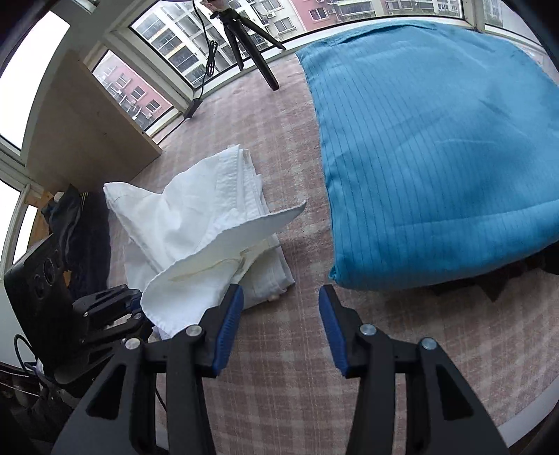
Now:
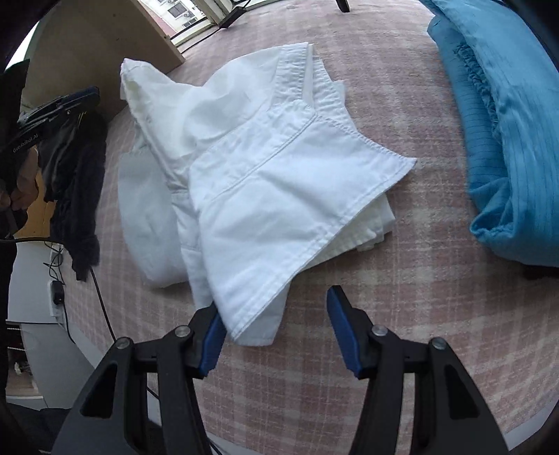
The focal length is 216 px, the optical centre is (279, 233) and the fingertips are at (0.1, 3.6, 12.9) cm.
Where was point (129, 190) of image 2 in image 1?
[133, 269]
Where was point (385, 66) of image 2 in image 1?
[296, 146]
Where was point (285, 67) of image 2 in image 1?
[223, 180]
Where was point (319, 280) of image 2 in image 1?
[253, 321]
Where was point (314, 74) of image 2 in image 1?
[244, 175]
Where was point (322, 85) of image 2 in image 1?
[247, 181]
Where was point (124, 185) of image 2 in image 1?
[129, 266]
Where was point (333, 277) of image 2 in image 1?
[261, 318]
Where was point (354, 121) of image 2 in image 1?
[269, 206]
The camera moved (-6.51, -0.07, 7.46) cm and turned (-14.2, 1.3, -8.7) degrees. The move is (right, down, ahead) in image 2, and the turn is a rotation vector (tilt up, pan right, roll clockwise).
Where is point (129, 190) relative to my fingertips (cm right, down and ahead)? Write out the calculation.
Match in image 1: (133, 269)
Lens distortion: too large to triangulate
Estimated depth ~ 17.4 cm
Right of the camera ~ -15.0 cm
Down from the camera ~ -4.3 cm
Offset = (right, down, depth) - fingertips = (-15.0, -4.3, 17.4) - (0.1, 3.6, 12.9) = (-15.1, -7.9, 4.5) cm
Would closing now pinch that exact spot? no
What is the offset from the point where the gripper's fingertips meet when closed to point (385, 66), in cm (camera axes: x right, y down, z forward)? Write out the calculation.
Match in image 1: (296, 146)
Lens distortion: too large to triangulate
Estimated depth ~ 14.1 cm
Right of the camera ~ 10.1 cm
Down from the camera ~ -16.0 cm
Offset = (right, down, depth) - fingertips = (10.1, -16.0, 14.1) - (0.1, 3.6, 12.9) = (10.0, -19.6, 1.2) cm
Would closing now pinch that exact spot? no
